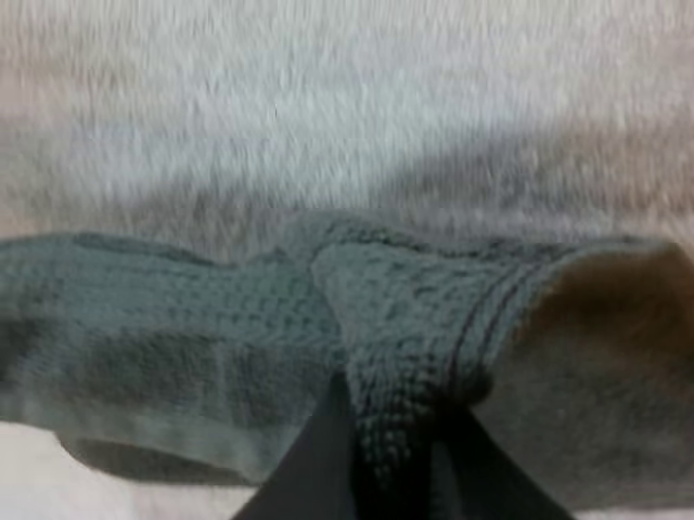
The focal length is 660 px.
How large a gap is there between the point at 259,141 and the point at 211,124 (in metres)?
0.028

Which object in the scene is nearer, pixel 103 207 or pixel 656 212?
pixel 656 212

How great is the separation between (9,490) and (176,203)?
222mm

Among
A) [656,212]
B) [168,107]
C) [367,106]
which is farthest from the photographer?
[168,107]

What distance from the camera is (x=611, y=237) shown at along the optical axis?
0.246 m

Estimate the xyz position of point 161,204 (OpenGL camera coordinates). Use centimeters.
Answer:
(-9.8, 3.3, -33.5)

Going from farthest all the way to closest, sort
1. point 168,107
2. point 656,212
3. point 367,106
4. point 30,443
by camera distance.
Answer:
point 30,443, point 168,107, point 367,106, point 656,212

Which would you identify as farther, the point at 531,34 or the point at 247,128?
the point at 247,128

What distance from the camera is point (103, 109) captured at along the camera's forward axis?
1.133ft

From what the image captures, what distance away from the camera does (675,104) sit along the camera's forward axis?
0.233 metres

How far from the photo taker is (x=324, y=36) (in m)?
0.289

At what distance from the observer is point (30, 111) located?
0.367 metres

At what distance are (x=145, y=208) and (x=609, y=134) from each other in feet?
0.731

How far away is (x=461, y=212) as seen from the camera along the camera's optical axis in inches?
10.63

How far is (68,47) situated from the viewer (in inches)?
13.84

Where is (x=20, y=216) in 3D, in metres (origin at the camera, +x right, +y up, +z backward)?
(-0.190, 0.031, -0.378)

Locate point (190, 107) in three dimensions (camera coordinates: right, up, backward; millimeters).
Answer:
(-80, 79, -323)

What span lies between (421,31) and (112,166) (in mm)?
177

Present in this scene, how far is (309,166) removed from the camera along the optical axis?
298 millimetres

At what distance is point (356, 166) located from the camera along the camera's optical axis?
0.288m

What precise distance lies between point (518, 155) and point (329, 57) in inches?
3.72

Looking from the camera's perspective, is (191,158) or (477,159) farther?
(191,158)

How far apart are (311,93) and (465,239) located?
95 mm
